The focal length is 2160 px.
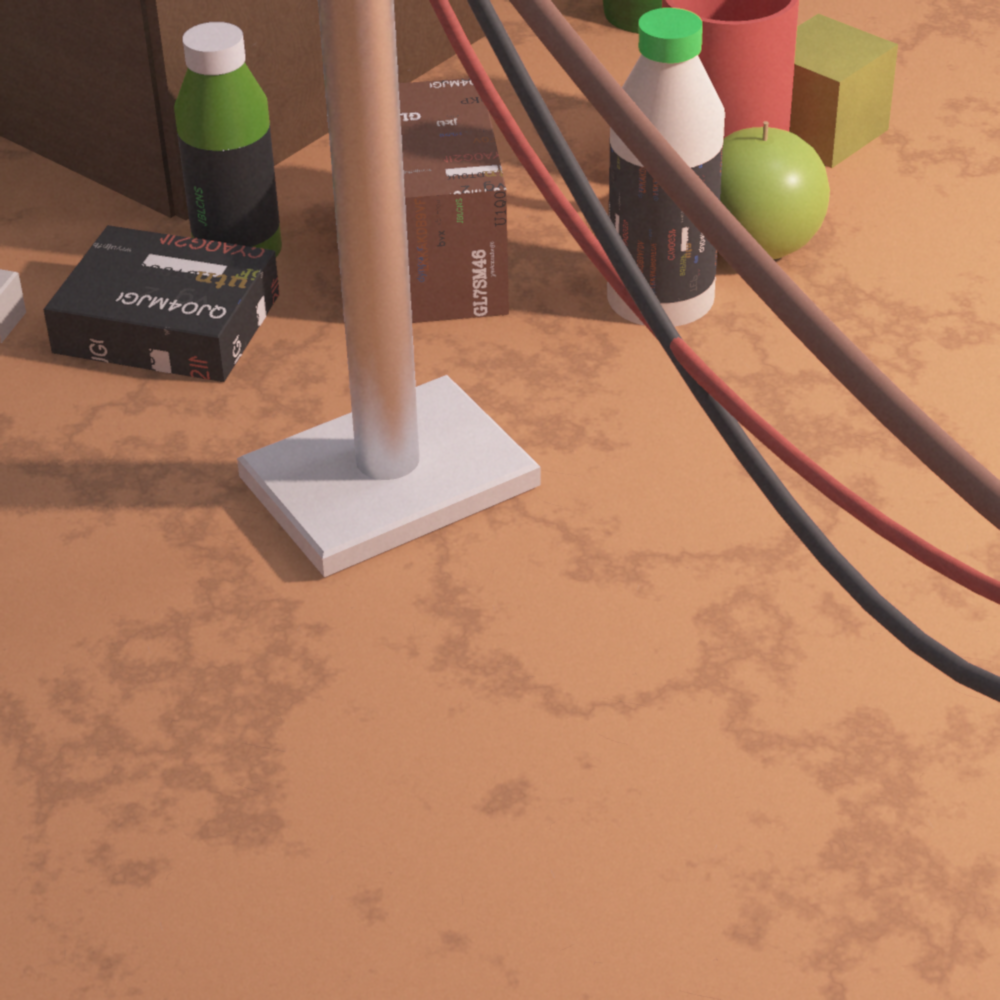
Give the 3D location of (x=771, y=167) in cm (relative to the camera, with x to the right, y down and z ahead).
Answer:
(13.9, -17.0, 110.3)

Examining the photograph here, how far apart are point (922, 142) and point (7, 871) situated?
68.1 centimetres

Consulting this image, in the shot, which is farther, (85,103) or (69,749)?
(85,103)

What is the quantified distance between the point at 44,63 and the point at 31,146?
0.07m

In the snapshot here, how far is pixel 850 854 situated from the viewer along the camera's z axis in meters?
0.84

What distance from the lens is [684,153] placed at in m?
1.04

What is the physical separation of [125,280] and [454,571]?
25.6cm

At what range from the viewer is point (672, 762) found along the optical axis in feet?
2.88

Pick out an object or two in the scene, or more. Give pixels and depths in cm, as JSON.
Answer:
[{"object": "bottle", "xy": [697, 139], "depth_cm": 103.5}]

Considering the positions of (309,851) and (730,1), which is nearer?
(309,851)

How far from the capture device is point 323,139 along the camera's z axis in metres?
1.25

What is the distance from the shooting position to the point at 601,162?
122.4 centimetres

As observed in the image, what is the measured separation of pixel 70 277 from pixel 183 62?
0.13 m

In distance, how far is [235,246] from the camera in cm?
111.5

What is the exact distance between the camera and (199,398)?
1.07 metres

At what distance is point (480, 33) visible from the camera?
1.33 meters

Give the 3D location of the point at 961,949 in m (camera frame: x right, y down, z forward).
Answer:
(0.172, 0.168, 0.805)

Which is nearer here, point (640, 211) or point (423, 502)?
point (423, 502)
